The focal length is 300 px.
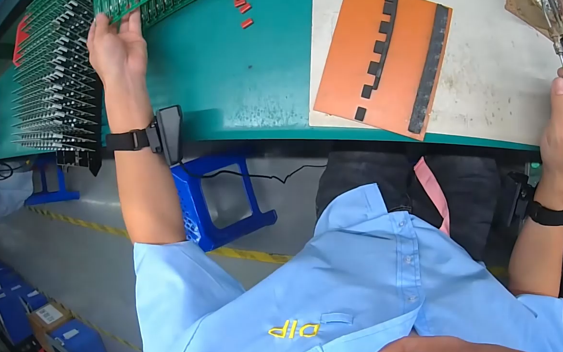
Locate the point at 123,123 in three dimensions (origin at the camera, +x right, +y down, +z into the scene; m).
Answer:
(-0.197, -0.066, 0.325)

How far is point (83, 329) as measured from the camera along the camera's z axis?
1637 millimetres

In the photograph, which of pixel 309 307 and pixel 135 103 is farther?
pixel 135 103

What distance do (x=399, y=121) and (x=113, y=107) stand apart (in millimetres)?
342

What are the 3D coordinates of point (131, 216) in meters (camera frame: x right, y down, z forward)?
(-0.203, 0.052, 0.358)

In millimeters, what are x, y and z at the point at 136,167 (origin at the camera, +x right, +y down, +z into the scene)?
(-183, -12, 342)

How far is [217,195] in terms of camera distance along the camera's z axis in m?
1.353

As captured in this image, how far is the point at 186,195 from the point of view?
798 mm

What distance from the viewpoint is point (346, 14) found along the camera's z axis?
31.2cm

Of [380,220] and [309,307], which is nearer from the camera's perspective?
[309,307]

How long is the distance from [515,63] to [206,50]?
0.404 m

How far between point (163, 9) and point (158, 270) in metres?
0.380

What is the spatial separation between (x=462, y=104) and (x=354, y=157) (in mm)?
268

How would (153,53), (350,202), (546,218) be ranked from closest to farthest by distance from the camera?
1. (546,218)
2. (153,53)
3. (350,202)

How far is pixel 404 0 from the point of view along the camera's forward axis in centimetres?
28.6

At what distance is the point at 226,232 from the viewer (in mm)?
864

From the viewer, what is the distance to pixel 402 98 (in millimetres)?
305

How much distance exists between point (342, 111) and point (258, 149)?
0.849m

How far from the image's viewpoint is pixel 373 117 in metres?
0.320

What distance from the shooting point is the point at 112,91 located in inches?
12.26

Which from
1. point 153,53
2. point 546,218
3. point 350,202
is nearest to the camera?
point 546,218

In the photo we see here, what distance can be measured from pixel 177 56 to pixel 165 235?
0.261 m
